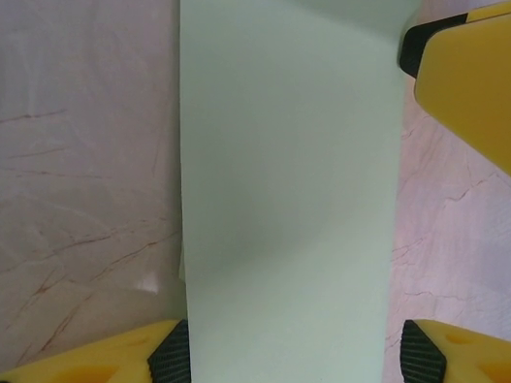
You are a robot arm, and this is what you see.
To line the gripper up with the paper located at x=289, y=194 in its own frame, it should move 0.1 in to the left and 0.9 in up.
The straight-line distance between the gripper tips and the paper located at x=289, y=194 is 1.6 in.
